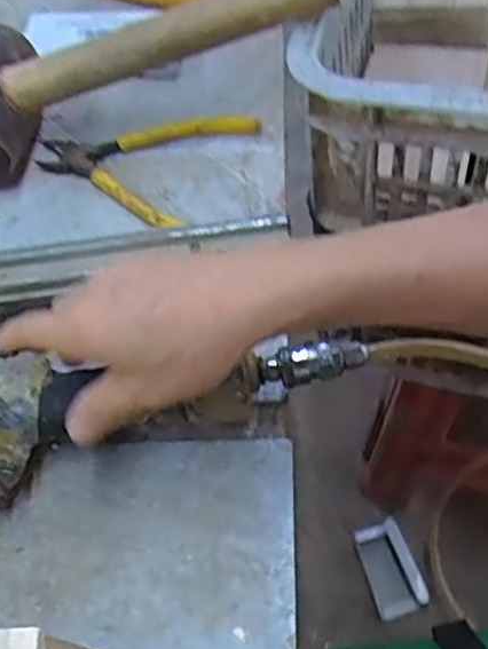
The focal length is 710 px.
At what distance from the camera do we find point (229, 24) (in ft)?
1.492

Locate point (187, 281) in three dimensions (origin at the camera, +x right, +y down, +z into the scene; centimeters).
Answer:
(-2.4, -1.8, 30.9)

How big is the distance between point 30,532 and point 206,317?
7.51 inches

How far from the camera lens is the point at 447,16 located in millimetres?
563

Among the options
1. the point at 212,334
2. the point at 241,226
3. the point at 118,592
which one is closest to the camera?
the point at 212,334

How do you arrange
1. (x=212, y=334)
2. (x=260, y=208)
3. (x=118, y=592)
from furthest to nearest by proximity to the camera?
(x=260, y=208), (x=118, y=592), (x=212, y=334)

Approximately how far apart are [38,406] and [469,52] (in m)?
0.420

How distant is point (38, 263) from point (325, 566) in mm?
705

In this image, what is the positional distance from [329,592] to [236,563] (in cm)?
65.9

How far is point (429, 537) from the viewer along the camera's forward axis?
963 mm

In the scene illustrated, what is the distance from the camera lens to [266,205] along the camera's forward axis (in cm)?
49.8

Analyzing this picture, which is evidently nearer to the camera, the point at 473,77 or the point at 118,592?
the point at 118,592

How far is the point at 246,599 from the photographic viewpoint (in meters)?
0.367

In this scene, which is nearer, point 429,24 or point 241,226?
point 241,226

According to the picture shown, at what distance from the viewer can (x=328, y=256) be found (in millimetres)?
297

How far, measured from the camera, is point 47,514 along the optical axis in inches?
15.89

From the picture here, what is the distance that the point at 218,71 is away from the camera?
55.5 centimetres

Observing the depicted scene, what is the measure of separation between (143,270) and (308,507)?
0.796 meters

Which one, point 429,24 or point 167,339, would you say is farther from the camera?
point 429,24

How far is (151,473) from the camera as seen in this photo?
0.412 meters

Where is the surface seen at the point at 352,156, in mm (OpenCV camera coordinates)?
(69, -107, 464)

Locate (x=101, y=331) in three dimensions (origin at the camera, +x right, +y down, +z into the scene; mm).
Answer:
(-61, 3, 310)

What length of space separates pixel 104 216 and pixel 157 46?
0.117 meters
